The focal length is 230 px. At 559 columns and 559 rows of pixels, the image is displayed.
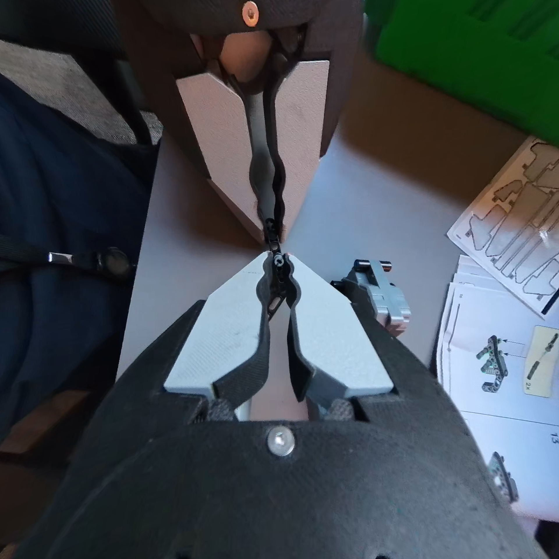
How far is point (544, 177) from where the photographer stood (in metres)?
0.183

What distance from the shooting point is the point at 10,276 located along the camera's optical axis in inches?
6.63

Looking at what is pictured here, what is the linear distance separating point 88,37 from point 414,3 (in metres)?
0.288

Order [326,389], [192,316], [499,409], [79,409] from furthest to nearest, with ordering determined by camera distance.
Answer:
[79,409]
[499,409]
[192,316]
[326,389]

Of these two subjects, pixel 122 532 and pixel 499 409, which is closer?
pixel 122 532

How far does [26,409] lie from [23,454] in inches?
6.15

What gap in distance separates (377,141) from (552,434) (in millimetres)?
265

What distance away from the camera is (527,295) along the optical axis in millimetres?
189

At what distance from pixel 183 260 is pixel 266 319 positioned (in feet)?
0.379

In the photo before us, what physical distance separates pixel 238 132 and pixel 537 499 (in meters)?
0.314

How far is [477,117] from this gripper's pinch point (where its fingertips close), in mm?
186

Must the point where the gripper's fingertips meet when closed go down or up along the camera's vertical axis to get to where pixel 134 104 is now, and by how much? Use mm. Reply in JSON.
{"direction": "up", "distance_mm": 288}

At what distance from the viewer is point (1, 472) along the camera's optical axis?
26.2 cm

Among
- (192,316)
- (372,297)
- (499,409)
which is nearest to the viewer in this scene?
(192,316)

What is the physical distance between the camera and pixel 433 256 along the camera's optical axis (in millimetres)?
185

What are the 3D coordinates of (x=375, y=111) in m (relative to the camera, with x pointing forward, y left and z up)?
(0.174, -0.071, 0.125)

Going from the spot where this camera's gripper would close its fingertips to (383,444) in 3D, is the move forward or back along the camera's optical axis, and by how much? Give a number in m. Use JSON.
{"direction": "back", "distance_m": 0.103}

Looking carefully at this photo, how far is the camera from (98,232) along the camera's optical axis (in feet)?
0.723

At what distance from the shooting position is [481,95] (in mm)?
163

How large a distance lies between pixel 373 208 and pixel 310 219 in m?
0.049

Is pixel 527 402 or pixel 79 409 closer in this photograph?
pixel 527 402

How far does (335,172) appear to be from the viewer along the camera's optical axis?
17.6 cm

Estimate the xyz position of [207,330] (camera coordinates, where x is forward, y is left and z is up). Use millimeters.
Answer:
(82, 25, -18)

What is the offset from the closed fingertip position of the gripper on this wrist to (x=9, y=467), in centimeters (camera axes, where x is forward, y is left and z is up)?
(11.0, 30.2, -22.5)

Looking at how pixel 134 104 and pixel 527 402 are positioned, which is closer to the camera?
pixel 527 402

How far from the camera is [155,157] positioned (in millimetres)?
341

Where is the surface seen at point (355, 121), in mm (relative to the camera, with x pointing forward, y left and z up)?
(174, -56, 117)
